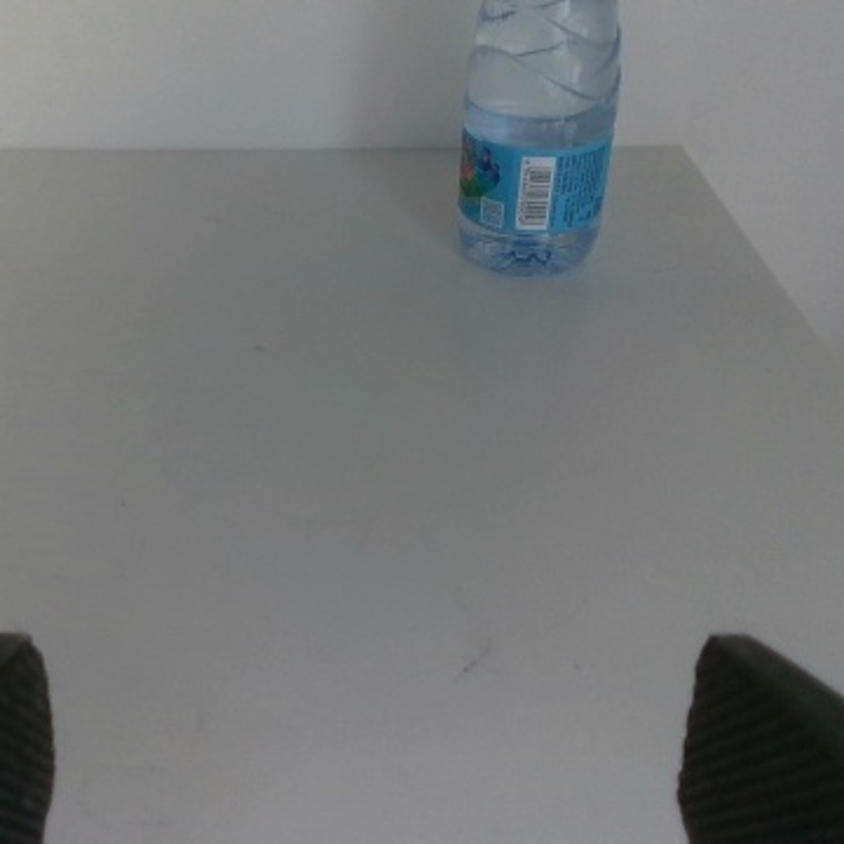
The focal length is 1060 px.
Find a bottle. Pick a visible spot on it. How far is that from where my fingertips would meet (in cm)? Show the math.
Where the fingertips would meet: at (375, 703), depth ≈ 11.9 cm
Bottle: at (542, 66), depth ≈ 42.6 cm
Ahead = object depth - fingertip depth = 42.6 - 11.9 = 30.7 cm
Right of the fingertips ≈ 8.4 cm
Down from the fingertips ≈ -17.3 cm
Straight-line distance = √(ahead² + right² + down²) = √(30.7² + 8.4² + (-17.3)²) = 36.2 cm
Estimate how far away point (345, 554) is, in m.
0.342
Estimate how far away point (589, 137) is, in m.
0.444
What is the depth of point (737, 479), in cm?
37.6
